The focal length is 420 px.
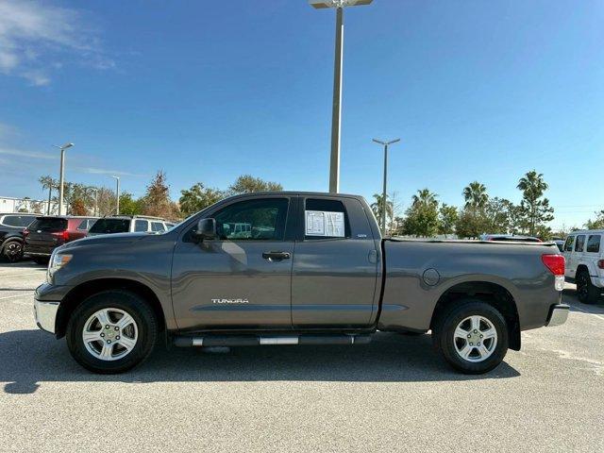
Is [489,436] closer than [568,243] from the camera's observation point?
Yes

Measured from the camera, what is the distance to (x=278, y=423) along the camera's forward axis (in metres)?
3.32

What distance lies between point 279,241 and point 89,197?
2386 inches

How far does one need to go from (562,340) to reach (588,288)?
5198mm

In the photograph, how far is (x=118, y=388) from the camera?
392 cm

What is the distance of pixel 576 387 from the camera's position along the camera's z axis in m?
4.28

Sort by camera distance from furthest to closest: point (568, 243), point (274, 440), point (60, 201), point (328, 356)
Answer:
point (60, 201)
point (568, 243)
point (328, 356)
point (274, 440)

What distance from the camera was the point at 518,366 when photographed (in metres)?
4.90

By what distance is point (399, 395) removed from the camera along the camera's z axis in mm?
3926

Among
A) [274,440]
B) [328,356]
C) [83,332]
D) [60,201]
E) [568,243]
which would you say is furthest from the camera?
[60,201]

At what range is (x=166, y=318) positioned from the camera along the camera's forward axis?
14.1ft

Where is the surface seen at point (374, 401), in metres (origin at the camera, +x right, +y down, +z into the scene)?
(0.65, 1.57, 3.78)

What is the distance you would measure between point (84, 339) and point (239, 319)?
1.54 m

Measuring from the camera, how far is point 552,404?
383cm

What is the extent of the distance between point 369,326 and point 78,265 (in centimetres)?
304

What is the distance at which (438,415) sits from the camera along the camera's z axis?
3527 mm

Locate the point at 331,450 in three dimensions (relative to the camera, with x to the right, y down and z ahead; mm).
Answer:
(206, 1554, 2930)

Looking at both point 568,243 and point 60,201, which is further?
point 60,201

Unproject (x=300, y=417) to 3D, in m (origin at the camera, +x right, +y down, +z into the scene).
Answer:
(-0.01, 1.55, 3.43)

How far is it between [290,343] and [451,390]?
1636mm

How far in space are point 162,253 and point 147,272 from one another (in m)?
0.24

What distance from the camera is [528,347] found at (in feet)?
18.9

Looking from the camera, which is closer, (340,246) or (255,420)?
(255,420)
